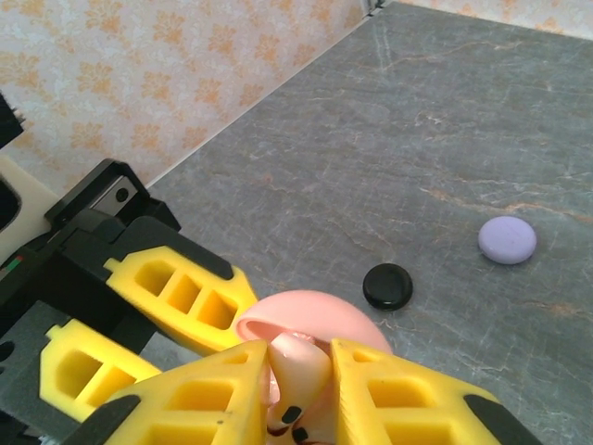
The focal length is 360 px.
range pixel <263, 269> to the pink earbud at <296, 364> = 36.1 cm
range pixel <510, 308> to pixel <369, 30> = 56.2 cm
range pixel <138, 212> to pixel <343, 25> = 75.8 cm
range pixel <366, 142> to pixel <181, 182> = 30.8 cm
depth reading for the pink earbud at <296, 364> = 8.4 cm
